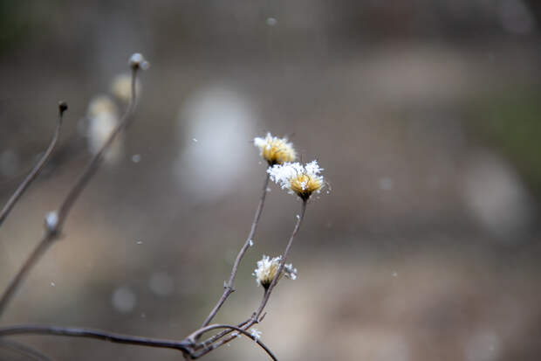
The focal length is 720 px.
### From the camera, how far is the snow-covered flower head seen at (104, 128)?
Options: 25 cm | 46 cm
25 cm

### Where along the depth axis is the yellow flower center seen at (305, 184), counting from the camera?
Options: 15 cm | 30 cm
15 cm

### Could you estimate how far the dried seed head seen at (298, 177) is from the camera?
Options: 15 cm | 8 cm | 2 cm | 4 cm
15 cm

